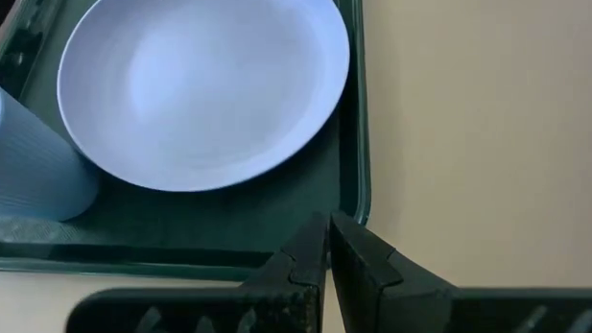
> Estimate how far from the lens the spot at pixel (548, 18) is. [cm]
That's 32.6 cm.
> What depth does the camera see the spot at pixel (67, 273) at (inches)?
9.6 in, roughly.
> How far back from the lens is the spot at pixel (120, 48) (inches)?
Somewhere near 11.6 in.
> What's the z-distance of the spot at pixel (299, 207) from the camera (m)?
The camera is 0.256 m from the spot at pixel (299, 207).
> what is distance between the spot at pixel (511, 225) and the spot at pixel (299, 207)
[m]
Roughly 0.175 m.
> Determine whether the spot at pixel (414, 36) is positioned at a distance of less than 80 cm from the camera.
yep
